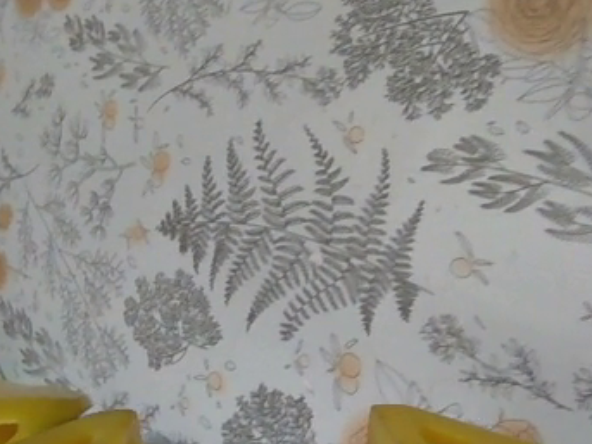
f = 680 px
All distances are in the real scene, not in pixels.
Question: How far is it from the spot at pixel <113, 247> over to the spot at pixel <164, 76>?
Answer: 4.2 in

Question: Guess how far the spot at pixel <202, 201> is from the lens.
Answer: 13.9 in

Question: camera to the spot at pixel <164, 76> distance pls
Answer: 14.6 in

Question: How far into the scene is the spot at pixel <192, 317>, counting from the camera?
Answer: 14.0 in

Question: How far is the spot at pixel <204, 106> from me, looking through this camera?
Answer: 13.9 in

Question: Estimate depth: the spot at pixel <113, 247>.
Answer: 15.6 in

